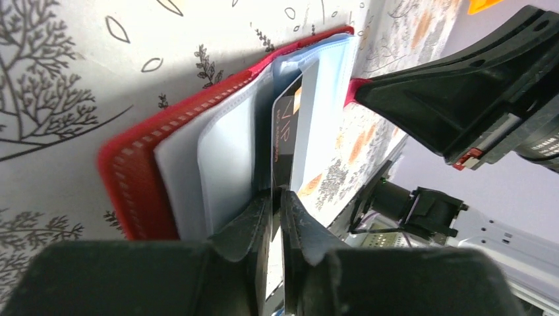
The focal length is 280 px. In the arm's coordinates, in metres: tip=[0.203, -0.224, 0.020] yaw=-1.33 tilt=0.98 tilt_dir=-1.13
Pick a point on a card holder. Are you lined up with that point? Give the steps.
Card holder: pixel (126, 164)
Spot straight below the gripper: (255, 185)
Offset right in the picture ~ -0.059 m
Offset up in the picture ~ 0.061 m
Picture right, in the arm's axes = (cos(yaw), sin(yaw)) = (cos(-1.33), sin(-1.33)) = (0.238, -0.971)
Picture up, in the arm's axes = (-sin(yaw), cos(yaw)) = (0.971, 0.238)
Move = offset right * picture right + offset up * picture up = -0.059 * (0.238, -0.971) + 0.061 * (0.971, 0.238) = (0.045, 0.072) m
Target = tip + move = (0.203, -0.224) + (0.045, 0.072) = (0.248, -0.152) m
Length of the move = sqrt(0.045**2 + 0.072**2) = 0.085 m
Lined up (within 0.02 m)? 0.085 >= 0.02, so no
